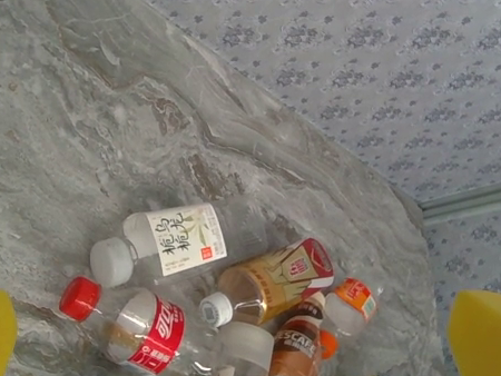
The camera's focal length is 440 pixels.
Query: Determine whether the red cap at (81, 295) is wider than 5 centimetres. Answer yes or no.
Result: No.
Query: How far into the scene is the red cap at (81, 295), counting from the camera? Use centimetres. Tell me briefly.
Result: In this image, the depth of the red cap at (81, 295) is roughly 33.1 centimetres.
